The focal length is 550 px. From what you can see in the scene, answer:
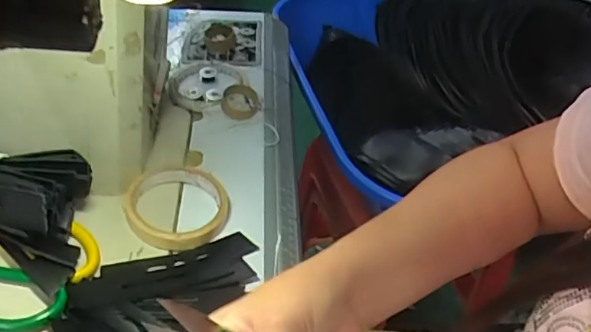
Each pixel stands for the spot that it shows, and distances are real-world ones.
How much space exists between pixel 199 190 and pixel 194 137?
98mm

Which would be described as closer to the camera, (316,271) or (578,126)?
(316,271)

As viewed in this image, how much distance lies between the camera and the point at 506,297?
52.3 cm

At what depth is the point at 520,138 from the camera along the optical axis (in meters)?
0.436

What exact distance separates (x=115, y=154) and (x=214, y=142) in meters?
0.144

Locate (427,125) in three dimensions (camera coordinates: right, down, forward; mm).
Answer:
(187, -57, 774)

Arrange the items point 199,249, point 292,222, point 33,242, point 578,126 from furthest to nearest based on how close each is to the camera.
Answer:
1. point 292,222
2. point 199,249
3. point 33,242
4. point 578,126

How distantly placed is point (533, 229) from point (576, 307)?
0.163 metres

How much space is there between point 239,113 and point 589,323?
43.6 cm

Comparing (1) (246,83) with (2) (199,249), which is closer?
(2) (199,249)

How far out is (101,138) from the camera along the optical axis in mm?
466

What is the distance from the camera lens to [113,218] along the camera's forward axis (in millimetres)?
497

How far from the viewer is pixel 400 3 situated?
3.316ft

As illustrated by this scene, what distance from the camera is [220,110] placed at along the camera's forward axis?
625 millimetres

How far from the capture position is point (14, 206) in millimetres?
406

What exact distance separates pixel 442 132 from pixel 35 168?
532mm

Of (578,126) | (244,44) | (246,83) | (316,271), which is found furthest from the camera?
(244,44)

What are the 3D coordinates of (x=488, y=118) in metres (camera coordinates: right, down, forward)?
(0.270, -0.066, 0.764)

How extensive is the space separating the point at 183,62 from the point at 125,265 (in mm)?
332

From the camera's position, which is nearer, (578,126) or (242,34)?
(578,126)

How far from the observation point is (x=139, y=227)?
1.523 ft

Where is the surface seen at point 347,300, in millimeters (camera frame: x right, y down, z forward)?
(29, 75, 304)

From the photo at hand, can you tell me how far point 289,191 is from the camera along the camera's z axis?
55.5 centimetres
